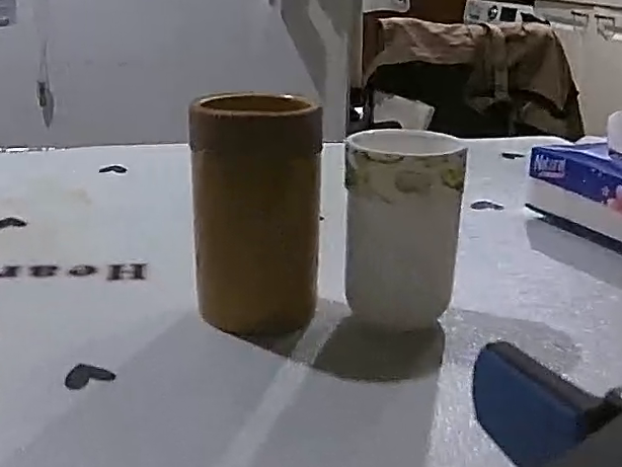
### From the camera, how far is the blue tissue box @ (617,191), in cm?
47.4 centimetres

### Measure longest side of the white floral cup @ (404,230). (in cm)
10.7 centimetres

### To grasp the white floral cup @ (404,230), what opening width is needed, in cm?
5.7 centimetres

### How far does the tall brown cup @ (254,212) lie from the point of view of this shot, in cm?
37.6 centimetres

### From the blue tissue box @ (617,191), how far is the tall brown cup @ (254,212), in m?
0.272 metres

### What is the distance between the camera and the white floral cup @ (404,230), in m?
0.363 metres

